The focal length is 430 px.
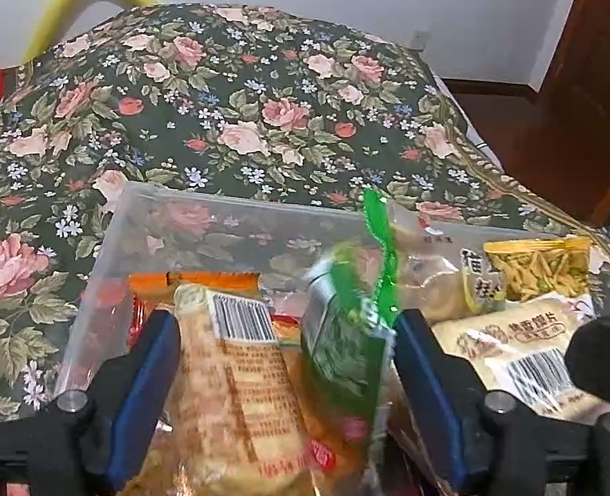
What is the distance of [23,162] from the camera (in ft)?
1.171

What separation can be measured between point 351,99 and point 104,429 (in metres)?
0.542

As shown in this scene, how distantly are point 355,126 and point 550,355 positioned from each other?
0.434 meters

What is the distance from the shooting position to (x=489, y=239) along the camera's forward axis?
22.4cm

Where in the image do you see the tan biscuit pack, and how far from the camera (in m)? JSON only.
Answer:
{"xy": [523, 357], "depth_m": 0.138}

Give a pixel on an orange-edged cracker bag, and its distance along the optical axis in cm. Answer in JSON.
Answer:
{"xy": [245, 405], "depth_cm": 12.2}

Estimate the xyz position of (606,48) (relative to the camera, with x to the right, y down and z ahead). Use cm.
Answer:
(142.8, -88.3, 145.4)

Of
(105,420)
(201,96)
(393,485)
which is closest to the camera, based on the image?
(105,420)

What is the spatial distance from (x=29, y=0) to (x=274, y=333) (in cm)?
145.4

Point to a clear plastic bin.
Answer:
(217, 208)

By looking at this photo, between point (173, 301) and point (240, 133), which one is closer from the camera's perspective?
point (173, 301)

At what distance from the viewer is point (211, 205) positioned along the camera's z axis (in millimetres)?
202

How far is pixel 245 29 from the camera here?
1.896 ft

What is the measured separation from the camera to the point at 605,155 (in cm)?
158.7

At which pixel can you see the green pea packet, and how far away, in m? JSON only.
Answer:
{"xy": [342, 344], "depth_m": 0.131}

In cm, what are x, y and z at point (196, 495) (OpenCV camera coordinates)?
(-3.0, 7.1, 10.3)

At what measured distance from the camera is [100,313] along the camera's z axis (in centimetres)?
15.8

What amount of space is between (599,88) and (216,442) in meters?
2.167

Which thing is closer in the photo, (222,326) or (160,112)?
(222,326)

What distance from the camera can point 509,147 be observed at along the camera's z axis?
5.615 feet

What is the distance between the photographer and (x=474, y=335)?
0.478ft
